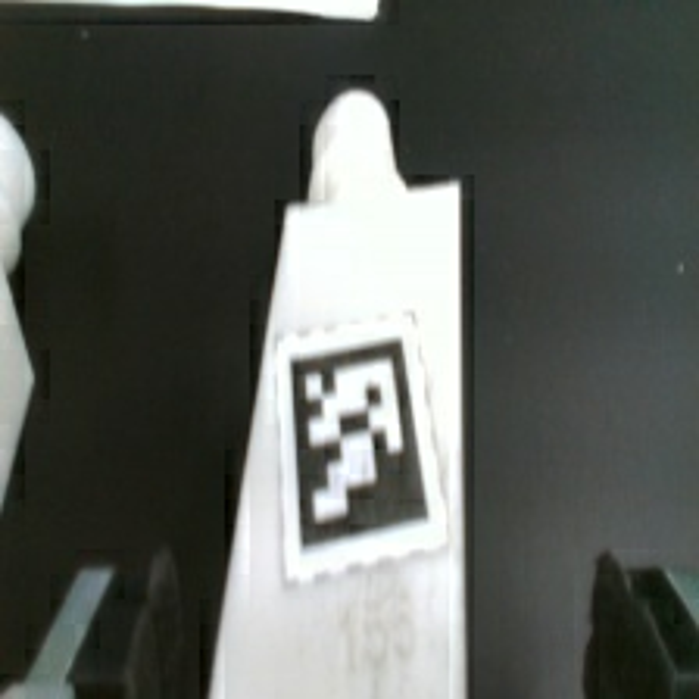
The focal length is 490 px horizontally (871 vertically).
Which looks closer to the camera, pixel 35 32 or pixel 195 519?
pixel 195 519

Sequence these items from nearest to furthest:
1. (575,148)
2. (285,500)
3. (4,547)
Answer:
(285,500), (4,547), (575,148)

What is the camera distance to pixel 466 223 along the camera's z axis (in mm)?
145

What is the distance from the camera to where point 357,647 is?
68 millimetres

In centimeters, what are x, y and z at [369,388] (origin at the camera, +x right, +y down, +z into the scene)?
(0.3, 0.4, 8.3)

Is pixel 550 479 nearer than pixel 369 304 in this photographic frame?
No

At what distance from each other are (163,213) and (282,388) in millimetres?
77

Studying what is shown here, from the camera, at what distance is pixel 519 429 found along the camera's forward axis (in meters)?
0.122

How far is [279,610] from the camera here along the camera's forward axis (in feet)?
0.230

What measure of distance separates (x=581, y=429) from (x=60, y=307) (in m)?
0.134

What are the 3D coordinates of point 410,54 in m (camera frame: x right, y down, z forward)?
(0.019, -0.056, 0.171)

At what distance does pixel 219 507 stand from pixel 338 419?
4.4cm

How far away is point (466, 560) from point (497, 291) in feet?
0.152

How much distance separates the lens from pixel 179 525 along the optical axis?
0.110 metres

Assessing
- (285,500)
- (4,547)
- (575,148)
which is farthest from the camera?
(575,148)

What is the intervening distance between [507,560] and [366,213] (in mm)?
54

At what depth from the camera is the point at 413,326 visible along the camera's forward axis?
88mm

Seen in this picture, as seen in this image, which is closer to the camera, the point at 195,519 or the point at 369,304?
the point at 369,304

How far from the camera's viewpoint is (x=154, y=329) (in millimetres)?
128

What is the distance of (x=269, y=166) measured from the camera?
0.150 metres

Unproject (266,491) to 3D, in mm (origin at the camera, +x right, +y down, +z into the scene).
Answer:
(-14, 13, 76)

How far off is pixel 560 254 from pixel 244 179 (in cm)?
9.3

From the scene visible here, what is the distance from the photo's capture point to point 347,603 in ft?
0.231
